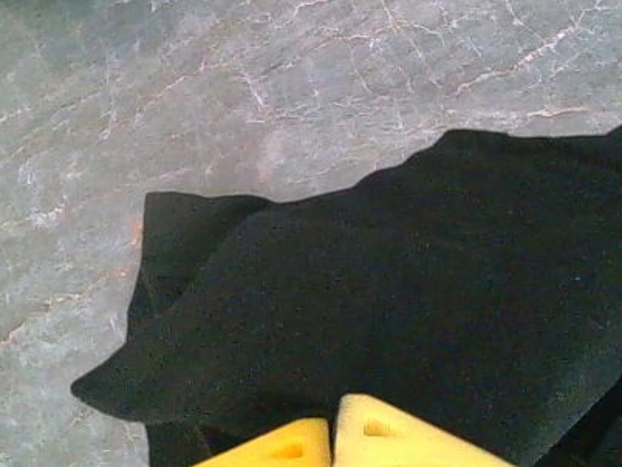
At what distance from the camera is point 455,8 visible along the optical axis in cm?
27.1

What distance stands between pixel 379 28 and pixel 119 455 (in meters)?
0.246

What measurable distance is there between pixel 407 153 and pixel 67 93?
18.7 cm

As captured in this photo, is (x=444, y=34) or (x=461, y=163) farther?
(x=444, y=34)

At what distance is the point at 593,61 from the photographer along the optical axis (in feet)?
0.833

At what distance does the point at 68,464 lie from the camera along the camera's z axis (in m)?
0.319

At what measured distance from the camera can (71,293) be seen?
322 millimetres

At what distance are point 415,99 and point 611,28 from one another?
8.8 centimetres

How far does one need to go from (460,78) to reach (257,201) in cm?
10.8

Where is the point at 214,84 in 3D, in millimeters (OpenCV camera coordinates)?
(-48, -75, 303)

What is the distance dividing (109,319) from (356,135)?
0.157 metres

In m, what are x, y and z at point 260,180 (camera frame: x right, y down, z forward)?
(-0.024, -0.026, 0.295)

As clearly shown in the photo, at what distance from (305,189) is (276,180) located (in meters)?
0.015

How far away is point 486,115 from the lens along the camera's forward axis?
0.266m

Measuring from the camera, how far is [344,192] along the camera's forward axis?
274 millimetres

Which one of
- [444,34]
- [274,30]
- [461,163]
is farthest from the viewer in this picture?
[274,30]

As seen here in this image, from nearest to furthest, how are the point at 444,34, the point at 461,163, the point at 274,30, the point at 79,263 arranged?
the point at 461,163, the point at 444,34, the point at 274,30, the point at 79,263

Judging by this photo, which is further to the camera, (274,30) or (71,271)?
(71,271)

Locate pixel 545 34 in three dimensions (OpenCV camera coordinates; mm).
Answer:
(103, -87, 259)

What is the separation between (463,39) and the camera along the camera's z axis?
0.269 m

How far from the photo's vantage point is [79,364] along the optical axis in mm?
320

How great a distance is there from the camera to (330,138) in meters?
0.285

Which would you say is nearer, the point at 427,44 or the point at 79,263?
the point at 427,44
